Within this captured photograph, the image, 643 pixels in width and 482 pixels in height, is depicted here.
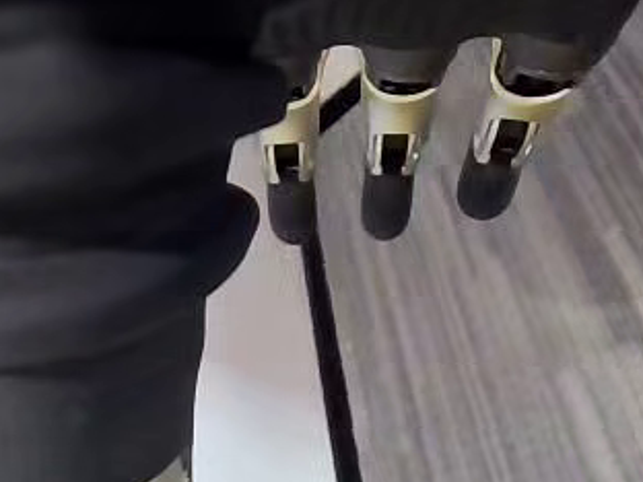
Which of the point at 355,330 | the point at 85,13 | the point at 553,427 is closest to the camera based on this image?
the point at 85,13

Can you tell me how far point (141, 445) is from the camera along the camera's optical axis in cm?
5.9

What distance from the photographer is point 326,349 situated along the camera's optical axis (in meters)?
0.928

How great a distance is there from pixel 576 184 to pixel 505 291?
15.0cm

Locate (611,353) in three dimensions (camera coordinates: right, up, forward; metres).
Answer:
(0.301, -0.118, 0.648)

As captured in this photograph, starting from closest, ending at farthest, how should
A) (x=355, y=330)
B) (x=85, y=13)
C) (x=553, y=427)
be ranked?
(x=85, y=13), (x=553, y=427), (x=355, y=330)

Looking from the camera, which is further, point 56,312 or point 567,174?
point 567,174

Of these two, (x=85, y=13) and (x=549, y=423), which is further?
(x=549, y=423)

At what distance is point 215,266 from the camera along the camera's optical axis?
6.3cm

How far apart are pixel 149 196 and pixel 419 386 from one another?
0.769 meters

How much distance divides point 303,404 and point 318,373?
77 millimetres

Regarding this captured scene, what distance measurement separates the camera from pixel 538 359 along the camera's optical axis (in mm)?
698

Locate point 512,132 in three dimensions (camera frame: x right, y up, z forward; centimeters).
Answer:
(4.5, 2.5, 15.5)

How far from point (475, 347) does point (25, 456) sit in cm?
74.6

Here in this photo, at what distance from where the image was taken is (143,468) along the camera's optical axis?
6.0 cm

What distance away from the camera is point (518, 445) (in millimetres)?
661

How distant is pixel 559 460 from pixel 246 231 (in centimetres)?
65.6

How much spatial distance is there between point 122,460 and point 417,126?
0.133 metres

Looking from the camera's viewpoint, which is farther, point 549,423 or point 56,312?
point 549,423

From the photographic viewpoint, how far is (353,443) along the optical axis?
31.81 inches

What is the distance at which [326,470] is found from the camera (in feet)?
2.562

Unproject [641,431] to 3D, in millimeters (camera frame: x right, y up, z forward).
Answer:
(313, -186, 597)

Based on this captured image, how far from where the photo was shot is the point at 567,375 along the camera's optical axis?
26.21 inches
